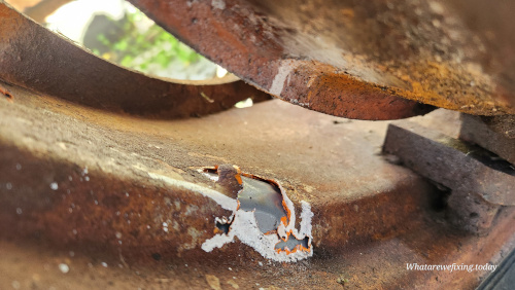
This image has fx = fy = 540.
- Distance from camera to the spot at [21, 67] minus distance to the spot at [35, 240]: what is it in centimeters?
= 6.8
- Compute the norm of the vector from the spot at [231, 179] to the rusted hole @ [260, 216]. Answer in centimeters.
= 2.0
- Work out how far the rusted hole @ [260, 216] is from the camera's viewpoint. Answer in centimeters.
= 22.8
- Need depth of the spot at [231, 179] from the camera. Answer in centimeters.
= 23.2
